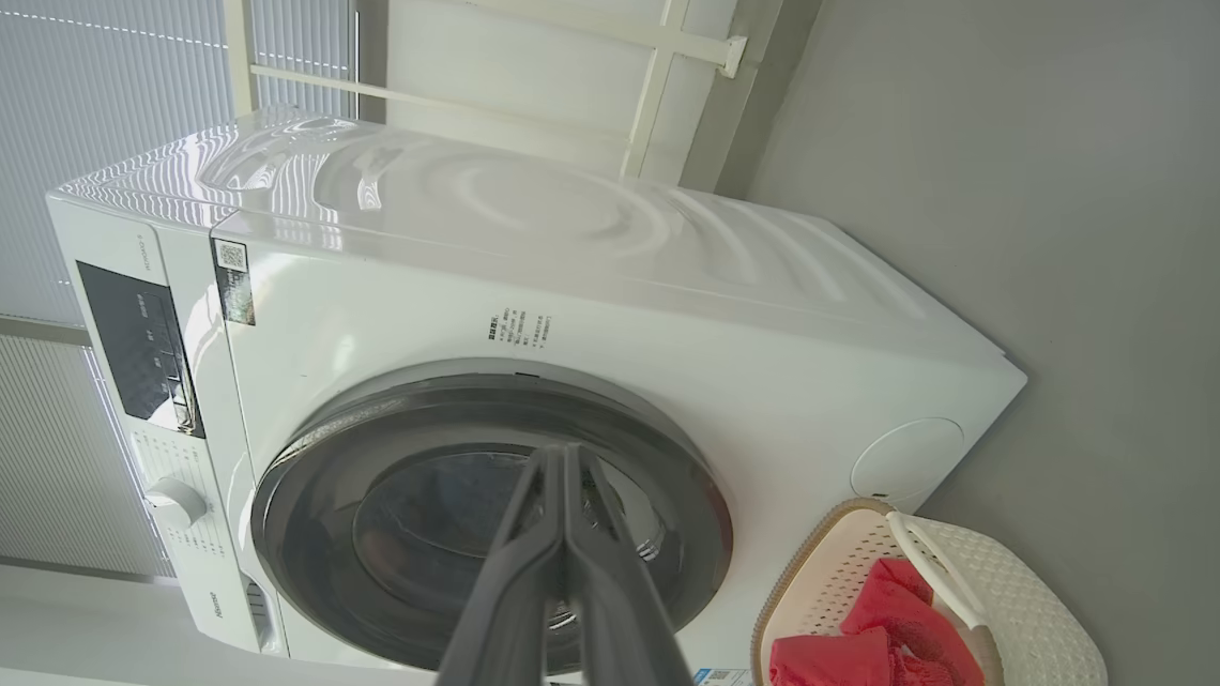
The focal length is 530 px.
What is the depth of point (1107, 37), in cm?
45.5
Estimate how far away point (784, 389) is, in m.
0.429
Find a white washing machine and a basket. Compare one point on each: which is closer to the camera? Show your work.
White washing machine: pixel (392, 303), depth: about 40.8 cm
Basket: pixel (1030, 642), depth: about 36.9 cm
Depths: 36.9 < 40.8
Answer: basket
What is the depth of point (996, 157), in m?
0.556
